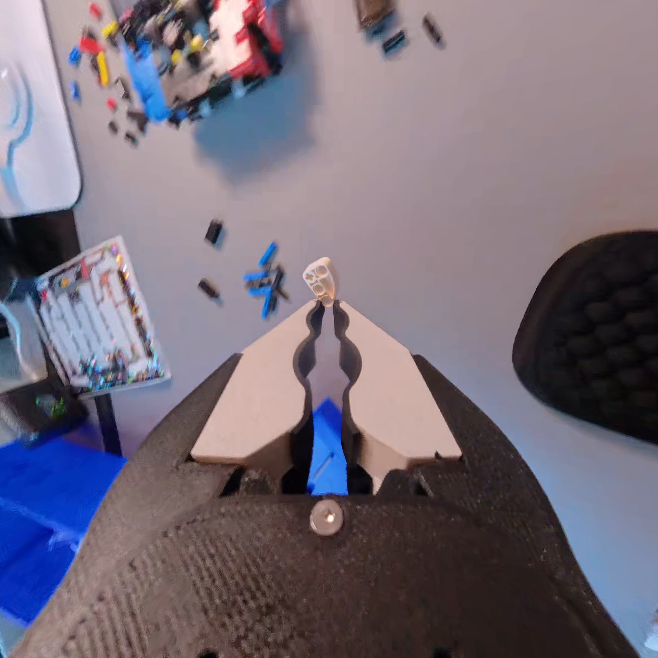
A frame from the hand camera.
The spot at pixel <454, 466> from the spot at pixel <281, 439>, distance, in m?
approx 0.041m
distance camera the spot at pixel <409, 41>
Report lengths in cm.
Roughly 18.6cm from the viewpoint.
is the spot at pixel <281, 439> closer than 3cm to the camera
No
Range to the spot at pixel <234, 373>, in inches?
Roughly 3.5in.
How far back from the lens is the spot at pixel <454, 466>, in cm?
Around 6.3cm.
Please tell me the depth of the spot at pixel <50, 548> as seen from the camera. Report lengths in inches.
17.6in.
